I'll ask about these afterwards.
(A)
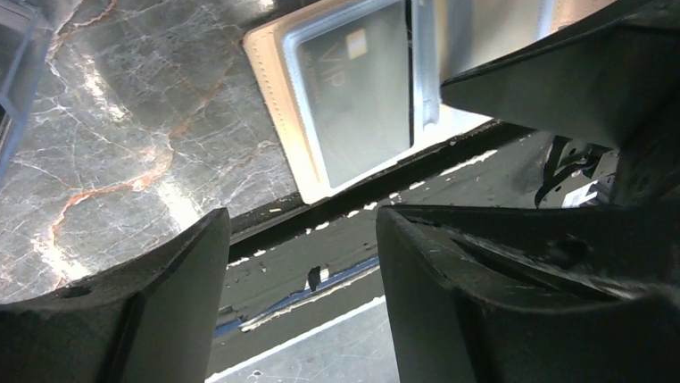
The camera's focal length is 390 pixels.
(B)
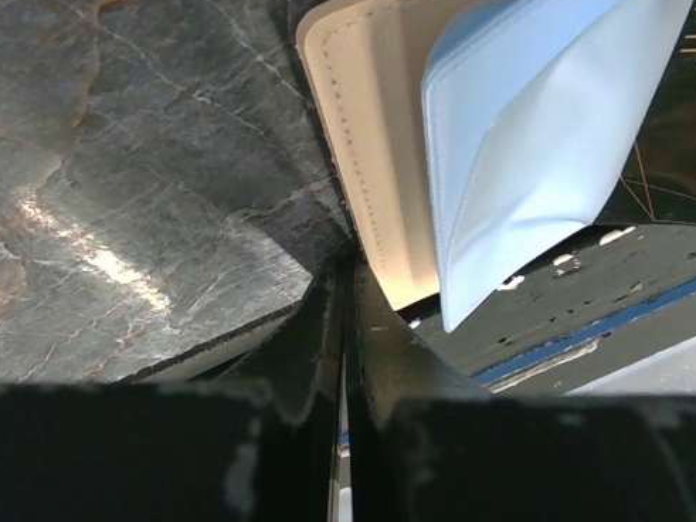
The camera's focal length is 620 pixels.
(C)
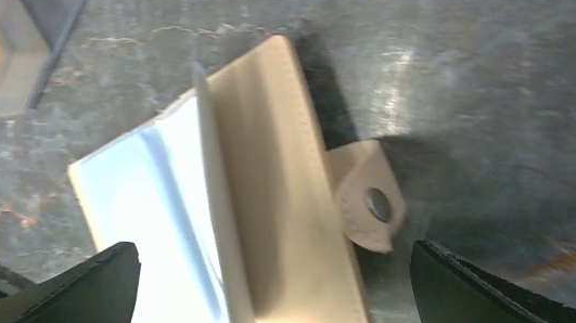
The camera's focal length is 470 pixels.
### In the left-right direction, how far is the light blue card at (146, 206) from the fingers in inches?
left 2.3 inches

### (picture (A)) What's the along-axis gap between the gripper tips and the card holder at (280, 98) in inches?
2.1 inches

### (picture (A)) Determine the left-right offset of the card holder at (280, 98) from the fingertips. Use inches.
left 0.4 inches

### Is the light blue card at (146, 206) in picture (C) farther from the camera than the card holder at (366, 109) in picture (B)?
yep

